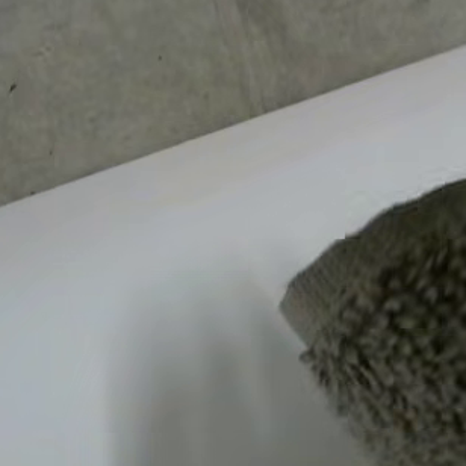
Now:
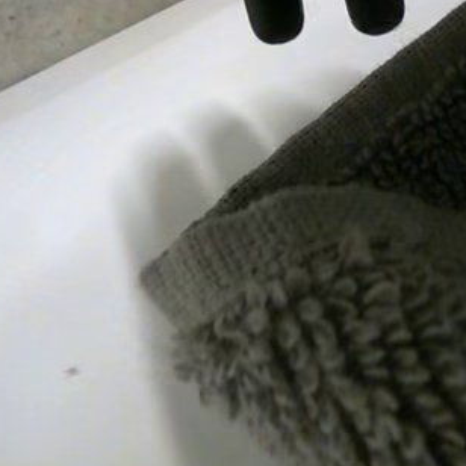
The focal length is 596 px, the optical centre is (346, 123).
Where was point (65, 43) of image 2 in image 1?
[133, 146]
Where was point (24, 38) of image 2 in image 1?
[99, 138]
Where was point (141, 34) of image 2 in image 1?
[203, 153]
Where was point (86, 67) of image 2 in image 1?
[151, 179]
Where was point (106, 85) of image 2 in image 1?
[169, 210]
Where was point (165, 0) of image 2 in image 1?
[228, 120]
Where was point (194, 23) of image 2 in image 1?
[253, 156]
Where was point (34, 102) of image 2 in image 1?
[100, 208]
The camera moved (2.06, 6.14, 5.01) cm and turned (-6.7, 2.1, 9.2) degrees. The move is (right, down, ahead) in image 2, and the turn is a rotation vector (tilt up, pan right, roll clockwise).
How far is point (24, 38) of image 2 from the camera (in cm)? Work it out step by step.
Match in image 1: (99, 138)
Lens distortion: small
With the camera's turn undone = (99, 138) rotated by (6.7, -2.1, -9.2) degrees = (73, 110)
Disparity in y = 110 − 38 = 72 px
Pixels from centre = 110 − 123 = -13 px
Depth = (focal length × move down − pixels from centre × move ahead) / disparity = (596 × 6.14 − (-13) × 5.01) / 72 = (3659.44 − (-65.13)) / 72 = 3724.57 / 72 = 51.7 cm
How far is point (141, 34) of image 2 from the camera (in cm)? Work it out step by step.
Match in image 1: (203, 153)
Lens distortion: small
With the camera's turn undone = (203, 153) rotated by (6.7, -2.1, -9.2) degrees = (181, 108)
Disparity in y = 108 − 34 = 74 px
Pixels from centre = 108 − 123 = -15 px
Depth = (focal length × move down − pixels from centre × move ahead) / disparity = (596 × 6.14 − (-15) × 5.01) / 74 = (3659.44 − (-75.15)) / 74 = 3734.59 / 74 = 50.5 cm
